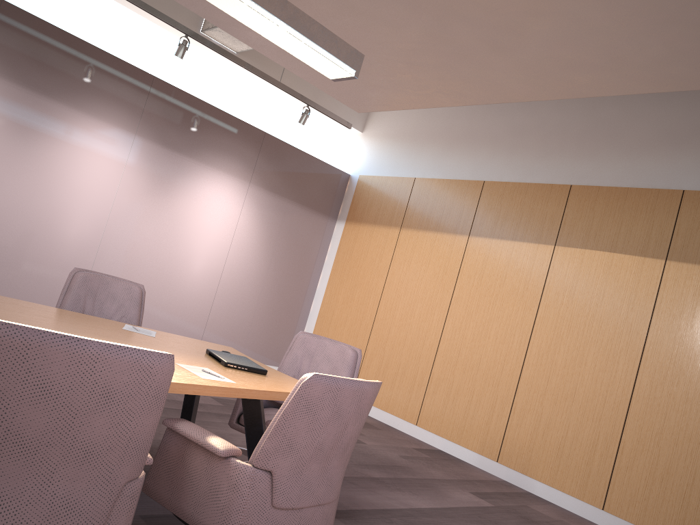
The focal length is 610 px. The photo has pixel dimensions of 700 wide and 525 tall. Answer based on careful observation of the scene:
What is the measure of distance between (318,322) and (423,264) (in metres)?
1.91

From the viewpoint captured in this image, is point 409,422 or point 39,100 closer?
point 39,100

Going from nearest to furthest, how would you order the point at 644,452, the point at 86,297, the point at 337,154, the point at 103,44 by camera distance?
the point at 86,297 < the point at 644,452 < the point at 103,44 < the point at 337,154

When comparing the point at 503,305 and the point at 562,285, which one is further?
the point at 503,305

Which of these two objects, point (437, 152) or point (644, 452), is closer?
point (644, 452)

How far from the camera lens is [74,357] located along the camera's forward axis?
1361mm

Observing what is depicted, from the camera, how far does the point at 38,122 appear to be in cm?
601

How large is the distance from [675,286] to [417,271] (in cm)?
293

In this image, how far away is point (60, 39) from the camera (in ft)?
19.8

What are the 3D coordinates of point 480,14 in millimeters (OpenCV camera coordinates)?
(787, -1490, 3645)

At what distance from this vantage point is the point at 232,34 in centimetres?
505

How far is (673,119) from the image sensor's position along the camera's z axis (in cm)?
567

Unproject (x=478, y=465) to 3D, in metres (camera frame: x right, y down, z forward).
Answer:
(1.31, 2.06, 6.16)

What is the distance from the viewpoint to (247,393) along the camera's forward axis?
2.49 m

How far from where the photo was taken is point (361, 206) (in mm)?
8424

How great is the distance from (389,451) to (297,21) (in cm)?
406

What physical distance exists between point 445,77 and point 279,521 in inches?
143

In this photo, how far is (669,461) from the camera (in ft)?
16.3

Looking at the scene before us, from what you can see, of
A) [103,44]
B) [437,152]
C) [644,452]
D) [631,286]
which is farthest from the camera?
[437,152]

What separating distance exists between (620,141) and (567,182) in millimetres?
622

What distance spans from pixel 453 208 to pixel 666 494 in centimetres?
370

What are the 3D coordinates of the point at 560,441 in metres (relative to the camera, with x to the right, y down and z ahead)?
(1.96, 1.66, 5.63)

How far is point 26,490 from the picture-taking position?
139cm
